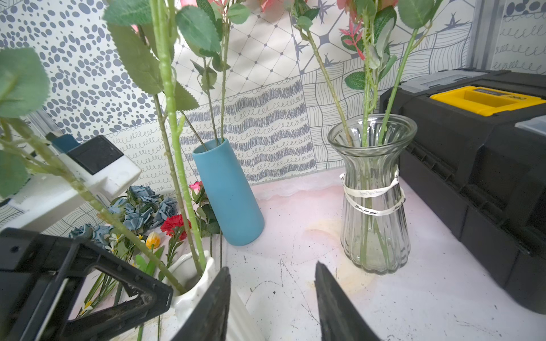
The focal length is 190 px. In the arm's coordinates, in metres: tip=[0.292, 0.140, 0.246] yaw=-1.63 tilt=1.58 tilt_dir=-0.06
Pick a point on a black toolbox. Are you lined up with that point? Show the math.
Black toolbox: pixel (472, 154)
Where the gripper would land, going straight down: below the image
Gap right in the image ≈ 0.239 m
Gap up in the image ≈ 0.158 m
Image right, in the arm's axes = (cos(yaw), sin(yaw)) = (cos(-1.63), sin(-1.63)) = (-0.059, -0.998)
Image up, in the arm's axes = (-sin(yaw), cos(yaw)) = (0.998, -0.059)
Move = gap right · image right + gap up · image up = 0.239 · (-0.059, -0.998) + 0.158 · (0.998, -0.059) = (0.144, -0.248) m
New position = tip + move = (0.292, 0.140) + (0.144, -0.248) = (0.436, -0.108) m
Distance to move = √(0.144² + (-0.248)²) = 0.287 m
Lined up (within 0.02 m)? 0.287 ≥ 0.02, so no
